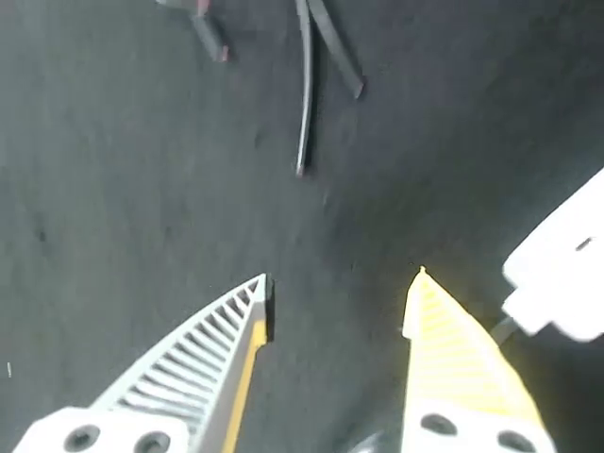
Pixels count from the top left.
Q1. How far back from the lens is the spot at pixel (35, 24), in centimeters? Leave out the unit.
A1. 18.9

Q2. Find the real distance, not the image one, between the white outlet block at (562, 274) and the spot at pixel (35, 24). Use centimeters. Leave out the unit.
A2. 22.4

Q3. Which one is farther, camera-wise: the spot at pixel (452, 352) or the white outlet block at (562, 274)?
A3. white outlet block at (562, 274)

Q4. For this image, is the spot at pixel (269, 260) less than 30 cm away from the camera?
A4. yes

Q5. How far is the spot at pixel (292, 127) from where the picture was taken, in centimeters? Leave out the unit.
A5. 15.5

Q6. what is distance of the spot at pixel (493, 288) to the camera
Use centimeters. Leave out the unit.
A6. 13.6

